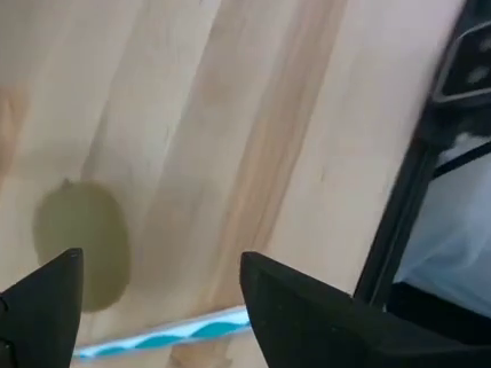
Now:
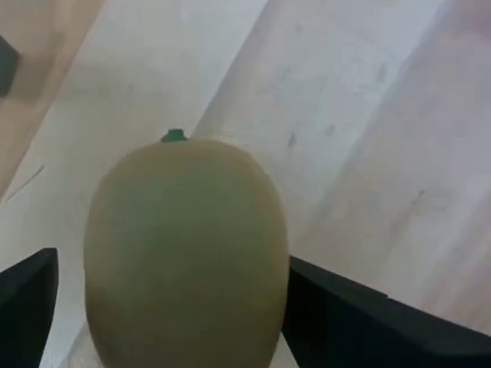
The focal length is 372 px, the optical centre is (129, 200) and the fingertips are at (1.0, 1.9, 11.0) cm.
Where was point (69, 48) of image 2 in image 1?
[10, 146]
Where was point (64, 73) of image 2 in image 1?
[9, 160]
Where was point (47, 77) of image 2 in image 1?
[1, 163]
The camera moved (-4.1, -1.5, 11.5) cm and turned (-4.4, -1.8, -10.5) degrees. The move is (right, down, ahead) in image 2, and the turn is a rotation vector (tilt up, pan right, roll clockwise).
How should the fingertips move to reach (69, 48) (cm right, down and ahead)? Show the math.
Same point in image 1: (10, 146)
Lens distortion: small
Without the rotation = (10, 146) rotated by (4.4, 1.8, 10.5) degrees = (35, 97)
Shift in y = 97 - 48 = 49 px
Pixels from centre = 97 - 200 = -103 px
Depth = (focal length × move down - pixels from centre × move ahead) / shift = (372 × (-1.5) - (-103) × 11.5) / 49 = (-558 - (-1184.5)) / 49 = 626.5 / 49 = 12.8 cm
Right of the camera = (x - centre x) × depth / focal length = (69 - 129) × 12.8 / 372 = -2.1 cm
Down from the camera = (y - centre y) × depth / focal length = (48 - 200) × 12.8 / 372 = -5.2 cm
From the fingertips = (right, down, depth) - fingertips = (-2.1, -5.2, 12.8) - (1.0, 1.9, 11.0) = (-3.1, -7.1, 1.8) cm
Is that point where the fingertips would close? no
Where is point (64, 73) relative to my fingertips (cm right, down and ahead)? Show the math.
Same point in image 1: (9, 160)
Lens distortion: small
Without the rotation = (9, 160) rotated by (4.4, 1.8, 10.5) degrees = (32, 111)
Shift in y = 111 - 73 = 38 px
Pixels from centre = 111 - 200 = -89 px
Depth = (focal length × move down - pixels from centre × move ahead) / shift = (372 × (-1.5) - (-89) × 11.5) / 38 = (-558 - (-1023.5)) / 38 = 465.5 / 38 = 12.2 cm
Right of the camera = (x - centre x) × depth / focal length = (64 - 129) × 12.2 / 372 = -2.1 cm
Down from the camera = (y - centre y) × depth / focal length = (73 - 200) × 12.2 / 372 = -4.2 cm
From the fingertips = (right, down, depth) - fingertips = (-2.1, -4.2, 12.2) - (1.0, 1.9, 11.0) = (-3.1, -6.1, 1.2) cm
Is that point where the fingertips would close? no
